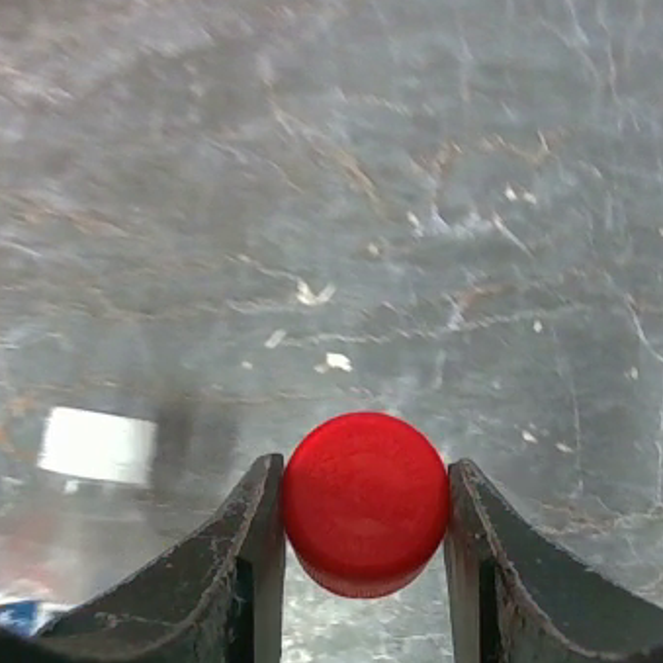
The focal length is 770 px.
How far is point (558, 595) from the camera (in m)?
0.084
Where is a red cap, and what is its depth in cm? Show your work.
Location: (366, 487)
Opposite edges: (365, 413), (365, 597)
Size in pixels = 597 − 413 = 184 px
Physical size ≈ 3.3 cm
Distance from the camera = focal length × physical size ÷ size in pixels = 770 × 3.3 ÷ 184 = 13.8 cm
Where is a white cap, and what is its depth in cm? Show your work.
Location: (88, 444)
Opposite edges: (44, 438), (152, 456)
Size in pixels = √((152 − 44)² + (456 − 438)²) = 109 px
Physical size ≈ 3.0 cm
Distance from the camera = focal length × physical size ÷ size in pixels = 770 × 3.0 ÷ 109 = 21.2 cm
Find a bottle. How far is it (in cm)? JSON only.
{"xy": [22, 566], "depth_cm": 19.0}
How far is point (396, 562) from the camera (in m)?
0.133
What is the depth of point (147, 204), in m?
0.272
